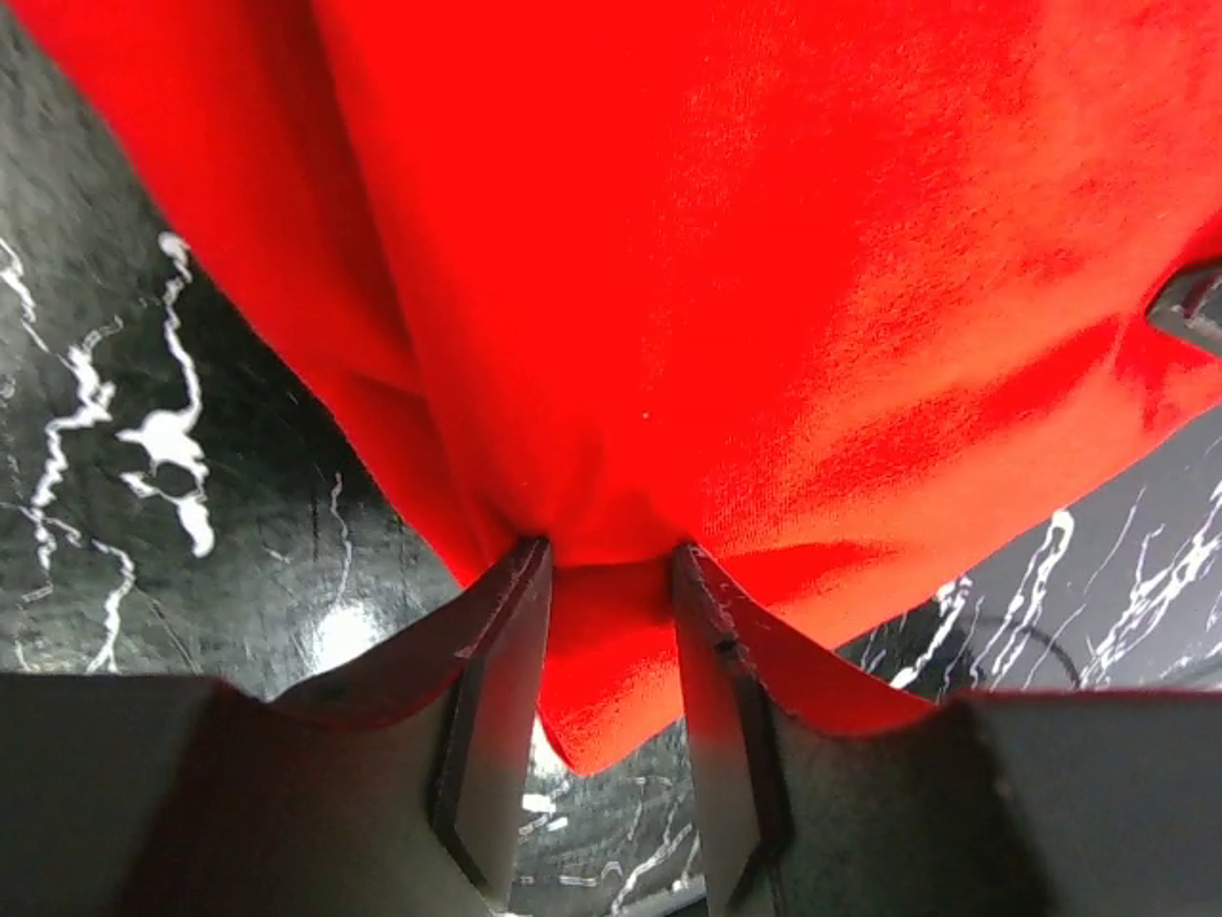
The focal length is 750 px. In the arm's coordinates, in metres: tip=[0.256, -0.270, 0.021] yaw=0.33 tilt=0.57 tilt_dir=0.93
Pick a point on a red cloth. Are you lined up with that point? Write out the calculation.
Red cloth: pixel (778, 281)
Going straight down, the gripper lands at: (604, 562)
Offset right in the picture ≈ 0.029 m
Offset up in the picture ≈ 0.054 m
Picture right, in the arm's axes = (cos(yaw), sin(yaw)) = (cos(0.33), sin(0.33)) = (0.946, 0.324)
Picture up, in the arm's axes = (-sin(yaw), cos(yaw)) = (-0.324, 0.946)
Move = offset right · picture right + offset up · picture up = 0.029 · (0.946, 0.324) + 0.054 · (-0.324, 0.946) = (0.010, 0.060) m
Goal = tip + move = (0.256, -0.270) + (0.010, 0.060) = (0.266, -0.210) m
Length of the move = √(0.010² + 0.060²) = 0.061 m
Lined up (within 0.02 m)? 0.061 ≥ 0.02, so no
